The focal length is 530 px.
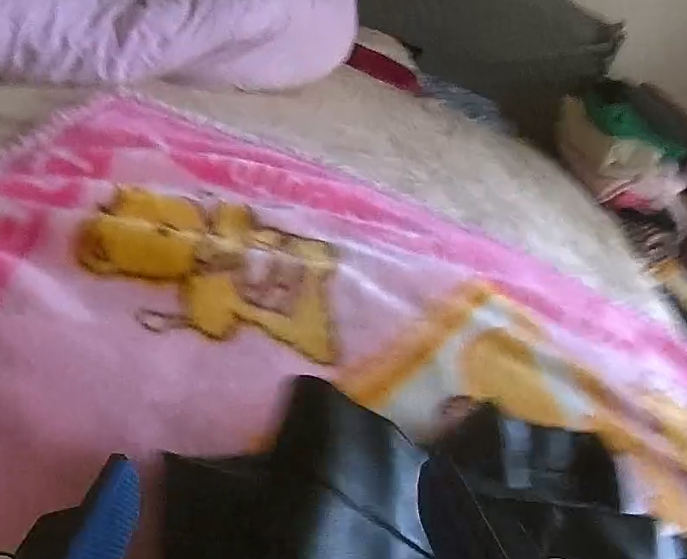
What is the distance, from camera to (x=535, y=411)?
424mm

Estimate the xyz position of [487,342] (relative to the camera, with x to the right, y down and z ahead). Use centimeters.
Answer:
(13.2, 5.5, 47.2)

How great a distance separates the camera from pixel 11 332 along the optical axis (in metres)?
0.25

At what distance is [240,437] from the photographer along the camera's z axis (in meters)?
0.27

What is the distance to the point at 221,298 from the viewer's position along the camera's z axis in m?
0.36

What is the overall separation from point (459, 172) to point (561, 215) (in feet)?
1.02

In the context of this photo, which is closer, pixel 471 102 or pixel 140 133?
pixel 140 133

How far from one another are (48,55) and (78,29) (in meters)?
0.05

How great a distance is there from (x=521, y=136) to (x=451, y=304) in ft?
5.14

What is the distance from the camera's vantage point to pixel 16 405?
21.7 centimetres

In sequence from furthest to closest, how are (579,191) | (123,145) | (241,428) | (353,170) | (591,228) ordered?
(579,191) → (591,228) → (353,170) → (123,145) → (241,428)

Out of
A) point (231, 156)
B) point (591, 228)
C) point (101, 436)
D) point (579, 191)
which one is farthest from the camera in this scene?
point (579, 191)

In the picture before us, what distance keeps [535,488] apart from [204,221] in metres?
0.33

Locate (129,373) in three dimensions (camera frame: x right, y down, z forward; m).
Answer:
(-0.116, 0.050, 0.270)

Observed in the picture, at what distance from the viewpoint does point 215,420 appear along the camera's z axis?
273mm

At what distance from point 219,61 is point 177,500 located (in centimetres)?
73.6

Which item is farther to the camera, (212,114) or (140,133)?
(212,114)

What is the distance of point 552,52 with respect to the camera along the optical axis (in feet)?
5.84

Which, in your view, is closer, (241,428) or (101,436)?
(101,436)

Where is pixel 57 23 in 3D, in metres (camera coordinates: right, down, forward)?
(-0.350, -0.341, 0.553)

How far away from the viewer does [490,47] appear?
1.77 meters

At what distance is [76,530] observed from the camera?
0.247 ft

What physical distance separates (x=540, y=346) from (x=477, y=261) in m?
0.14
